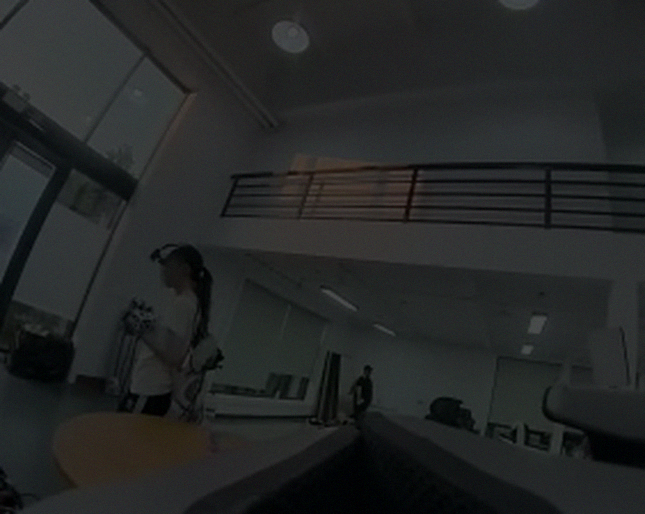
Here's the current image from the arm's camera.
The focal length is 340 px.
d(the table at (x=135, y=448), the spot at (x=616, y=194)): 4.00 m
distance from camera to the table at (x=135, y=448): 0.96 m
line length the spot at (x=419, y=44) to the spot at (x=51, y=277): 5.51 m
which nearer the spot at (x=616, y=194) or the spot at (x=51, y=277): the spot at (x=616, y=194)
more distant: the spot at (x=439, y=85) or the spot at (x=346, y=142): the spot at (x=346, y=142)
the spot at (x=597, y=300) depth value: 3.18 m
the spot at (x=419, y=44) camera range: 4.21 m
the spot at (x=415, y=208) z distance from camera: 3.58 m
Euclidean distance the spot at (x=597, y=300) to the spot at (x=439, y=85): 3.18 m
